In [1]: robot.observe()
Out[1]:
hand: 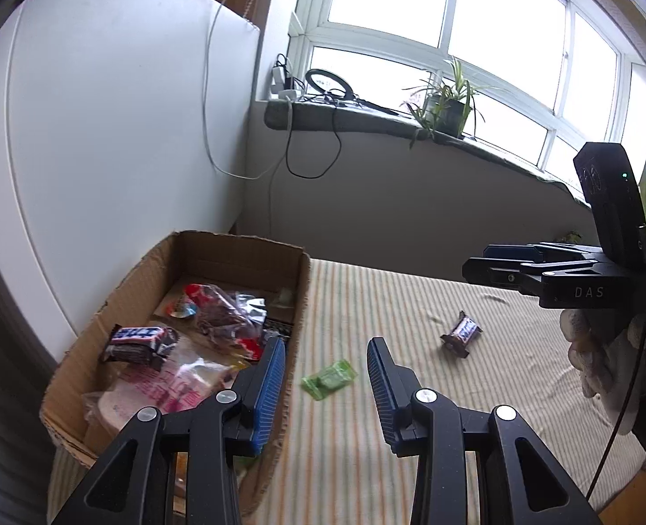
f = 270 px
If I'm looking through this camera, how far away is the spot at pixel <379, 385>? 86mm
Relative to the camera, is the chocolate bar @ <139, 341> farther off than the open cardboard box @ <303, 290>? nope
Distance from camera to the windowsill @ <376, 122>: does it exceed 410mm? yep
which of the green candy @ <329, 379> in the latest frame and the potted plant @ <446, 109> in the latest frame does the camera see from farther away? the potted plant
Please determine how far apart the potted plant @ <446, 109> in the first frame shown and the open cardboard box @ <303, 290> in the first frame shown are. 656mm
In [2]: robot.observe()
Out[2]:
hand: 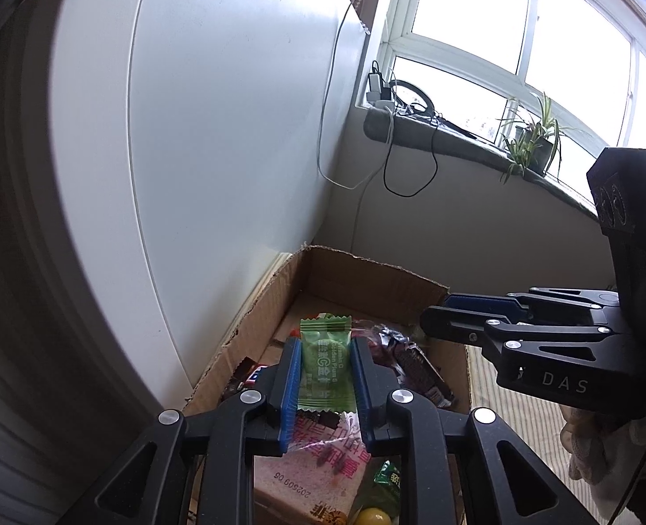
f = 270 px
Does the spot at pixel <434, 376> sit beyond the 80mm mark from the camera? yep
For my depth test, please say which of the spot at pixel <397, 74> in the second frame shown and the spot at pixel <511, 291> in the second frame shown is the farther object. the spot at pixel <397, 74> in the second frame shown
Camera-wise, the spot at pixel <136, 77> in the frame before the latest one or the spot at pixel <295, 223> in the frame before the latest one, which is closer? the spot at pixel <136, 77> in the frame before the latest one
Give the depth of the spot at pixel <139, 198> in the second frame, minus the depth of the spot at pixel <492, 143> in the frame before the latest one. -1168mm
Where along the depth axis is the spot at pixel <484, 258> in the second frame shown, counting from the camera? 694mm
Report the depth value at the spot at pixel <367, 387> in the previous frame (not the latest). 232mm
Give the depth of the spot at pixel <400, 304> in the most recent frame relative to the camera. 285mm
